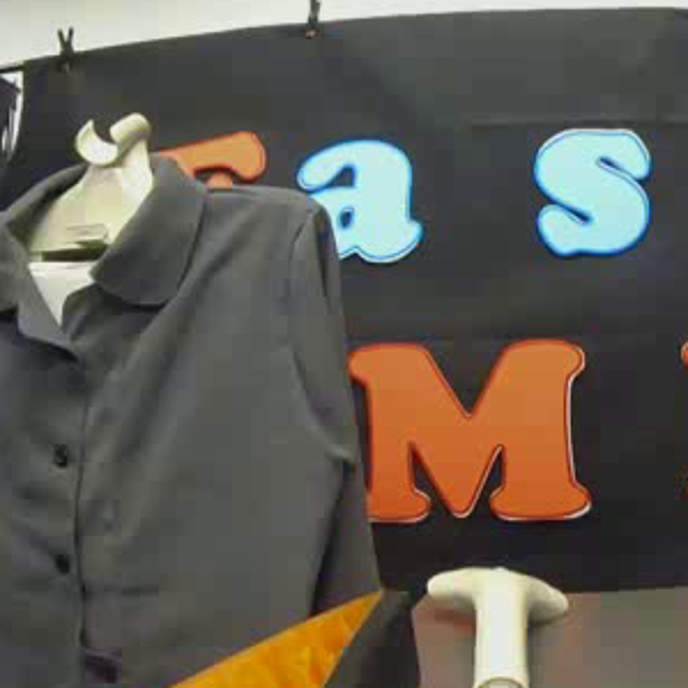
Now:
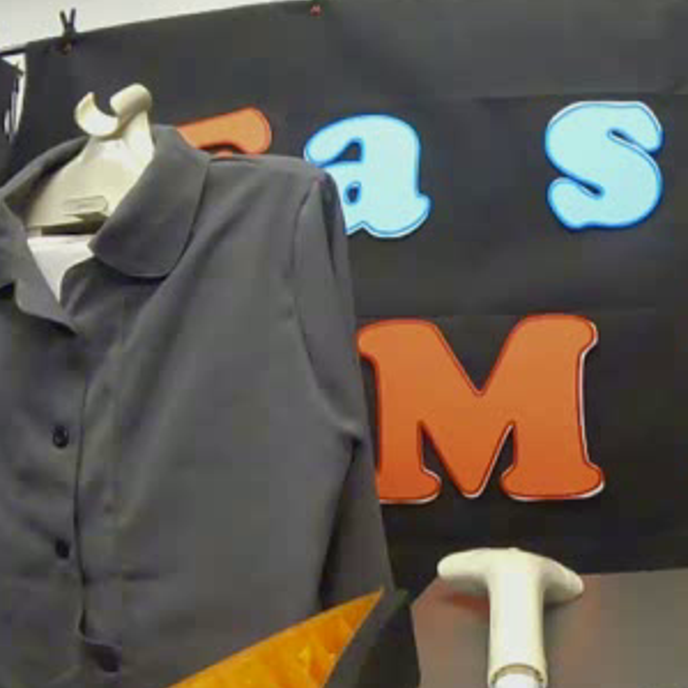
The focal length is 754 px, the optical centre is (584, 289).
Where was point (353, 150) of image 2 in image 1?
[346, 175]
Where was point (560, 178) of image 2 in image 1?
[549, 205]
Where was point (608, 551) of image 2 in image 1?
[592, 570]
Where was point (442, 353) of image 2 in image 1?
[433, 375]
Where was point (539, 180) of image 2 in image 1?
[529, 207]
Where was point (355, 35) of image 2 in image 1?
[350, 60]
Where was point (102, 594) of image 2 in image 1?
[101, 608]
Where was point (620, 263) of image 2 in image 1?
[607, 289]
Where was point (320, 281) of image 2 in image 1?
[315, 311]
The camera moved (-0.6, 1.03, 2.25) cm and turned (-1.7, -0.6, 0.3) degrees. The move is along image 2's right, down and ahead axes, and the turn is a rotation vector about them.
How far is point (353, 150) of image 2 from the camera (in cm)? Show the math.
In image 1: (346, 175)
Lens distortion: too large to triangulate
Depth by eye ≈ 131.9 cm
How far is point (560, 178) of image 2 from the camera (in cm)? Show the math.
In image 1: (549, 205)
Lens distortion: too large to triangulate
Depth by eye ≈ 132.2 cm
